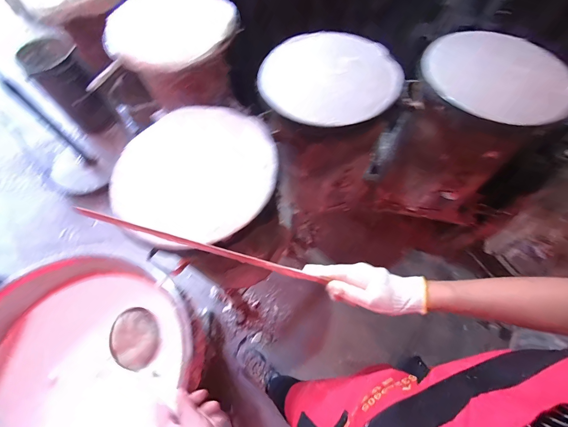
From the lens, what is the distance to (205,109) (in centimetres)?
67.8

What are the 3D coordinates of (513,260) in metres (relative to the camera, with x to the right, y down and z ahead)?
(0.849, 0.175, 1.014)

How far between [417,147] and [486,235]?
0.529 meters

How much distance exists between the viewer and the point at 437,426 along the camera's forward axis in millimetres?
233

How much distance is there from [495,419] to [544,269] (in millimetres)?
1012

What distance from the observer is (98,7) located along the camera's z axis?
137.2 cm

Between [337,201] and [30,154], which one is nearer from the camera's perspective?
[337,201]

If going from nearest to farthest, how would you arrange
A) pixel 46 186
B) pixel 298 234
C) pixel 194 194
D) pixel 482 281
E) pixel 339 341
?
pixel 482 281
pixel 194 194
pixel 339 341
pixel 298 234
pixel 46 186

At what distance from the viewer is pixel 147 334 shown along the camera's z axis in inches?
18.23

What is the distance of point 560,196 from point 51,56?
7.613ft

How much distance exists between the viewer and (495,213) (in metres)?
1.009

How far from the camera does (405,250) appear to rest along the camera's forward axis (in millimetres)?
1477

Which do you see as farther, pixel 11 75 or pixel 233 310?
pixel 11 75

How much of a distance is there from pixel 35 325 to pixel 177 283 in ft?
1.953

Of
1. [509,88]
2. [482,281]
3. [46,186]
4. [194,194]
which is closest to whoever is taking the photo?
[482,281]

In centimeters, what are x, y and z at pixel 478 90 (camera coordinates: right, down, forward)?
(59.9, -37.9, 84.5)

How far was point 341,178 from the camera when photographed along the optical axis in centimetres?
96.7

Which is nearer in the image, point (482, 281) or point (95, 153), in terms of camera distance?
point (482, 281)

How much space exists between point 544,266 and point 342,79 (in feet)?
2.978

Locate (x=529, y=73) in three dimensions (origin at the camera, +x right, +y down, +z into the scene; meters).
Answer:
(0.701, -0.399, 0.783)

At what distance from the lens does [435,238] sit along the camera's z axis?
1.371 m

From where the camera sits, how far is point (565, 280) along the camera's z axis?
0.350 metres

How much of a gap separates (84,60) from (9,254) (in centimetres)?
107.6
